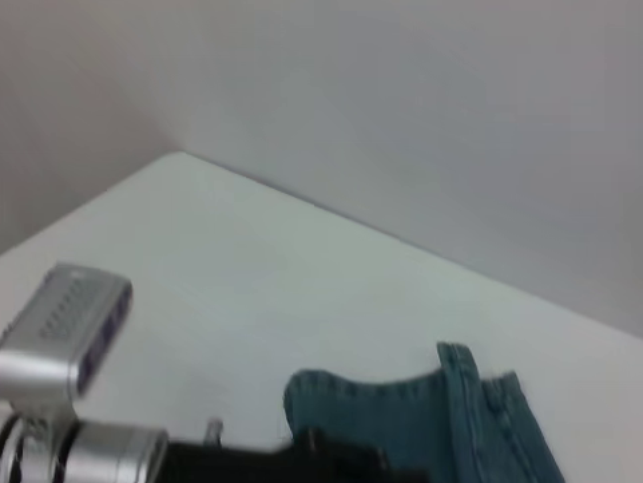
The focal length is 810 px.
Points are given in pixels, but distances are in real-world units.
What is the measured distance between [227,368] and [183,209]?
279mm

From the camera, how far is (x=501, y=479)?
0.509m

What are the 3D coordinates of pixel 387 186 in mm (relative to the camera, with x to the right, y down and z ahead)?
(58, -49, 721)

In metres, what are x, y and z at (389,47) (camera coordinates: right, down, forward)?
(0.051, -0.144, 0.604)

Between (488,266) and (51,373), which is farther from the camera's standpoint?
(488,266)

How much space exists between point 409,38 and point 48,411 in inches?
13.81

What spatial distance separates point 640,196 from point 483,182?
130 millimetres

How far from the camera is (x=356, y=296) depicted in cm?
71.8

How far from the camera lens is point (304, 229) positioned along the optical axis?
0.820 meters

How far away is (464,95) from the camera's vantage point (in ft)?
1.891

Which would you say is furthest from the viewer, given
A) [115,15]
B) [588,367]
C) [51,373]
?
[115,15]

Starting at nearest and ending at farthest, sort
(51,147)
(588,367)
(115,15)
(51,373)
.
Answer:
(51,373)
(588,367)
(115,15)
(51,147)

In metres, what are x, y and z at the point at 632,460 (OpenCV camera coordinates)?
(0.199, 0.140, 0.521)

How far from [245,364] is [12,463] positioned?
0.276 metres

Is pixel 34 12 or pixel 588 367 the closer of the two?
pixel 588 367

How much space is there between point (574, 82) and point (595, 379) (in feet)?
0.705

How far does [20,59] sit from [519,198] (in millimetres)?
847

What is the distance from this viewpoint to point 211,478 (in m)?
0.430

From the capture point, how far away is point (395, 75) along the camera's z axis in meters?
0.620

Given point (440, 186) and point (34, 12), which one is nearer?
point (440, 186)

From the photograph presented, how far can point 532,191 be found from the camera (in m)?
0.587

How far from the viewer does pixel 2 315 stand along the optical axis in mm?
833

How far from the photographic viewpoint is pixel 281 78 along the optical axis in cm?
73.5
